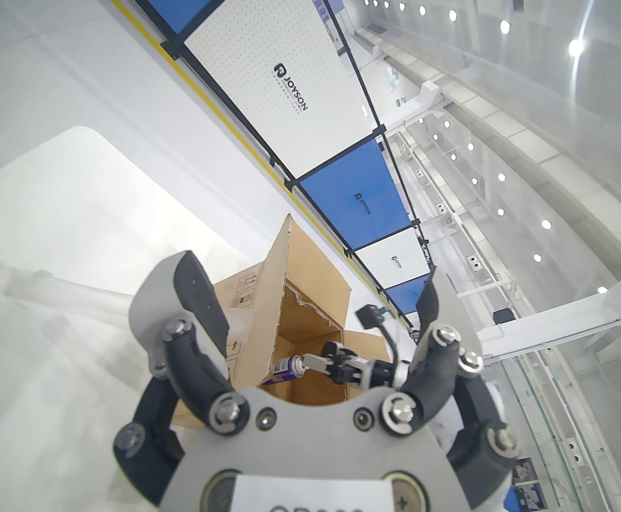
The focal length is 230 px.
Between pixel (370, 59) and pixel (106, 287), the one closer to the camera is pixel (106, 287).
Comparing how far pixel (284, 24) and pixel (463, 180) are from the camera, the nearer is pixel (284, 24).
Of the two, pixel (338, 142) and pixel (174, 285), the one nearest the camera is pixel (174, 285).
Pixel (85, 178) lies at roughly 0.4 meters from the camera.
